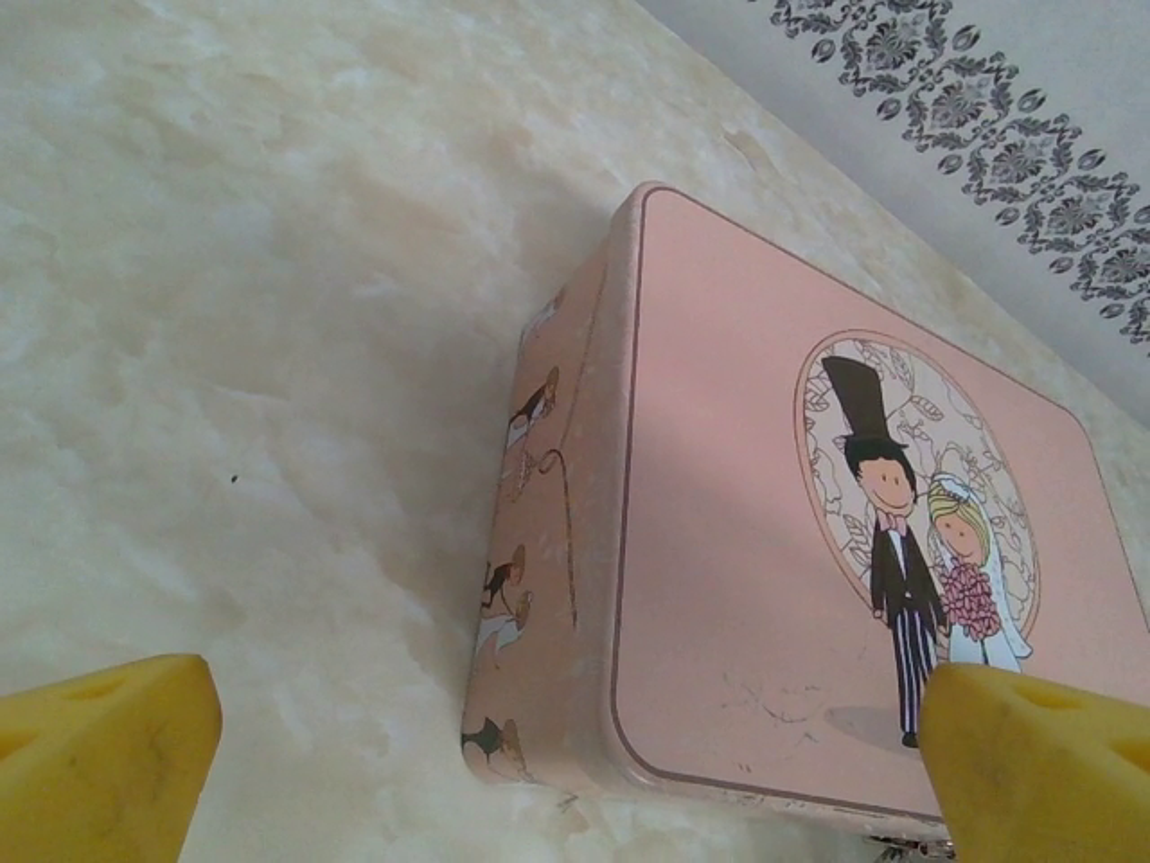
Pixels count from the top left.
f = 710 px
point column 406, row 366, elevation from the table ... 0.0 cm
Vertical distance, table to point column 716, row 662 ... 8.5 cm
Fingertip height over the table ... 13.0 cm
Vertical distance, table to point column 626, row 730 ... 8.5 cm
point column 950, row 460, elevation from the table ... 8.5 cm
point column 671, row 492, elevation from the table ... 8.5 cm
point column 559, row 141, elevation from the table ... 0.0 cm
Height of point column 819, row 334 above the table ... 8.5 cm
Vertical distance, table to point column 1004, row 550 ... 8.5 cm
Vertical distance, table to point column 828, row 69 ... 3.6 cm
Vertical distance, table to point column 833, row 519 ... 8.5 cm
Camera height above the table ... 21.6 cm
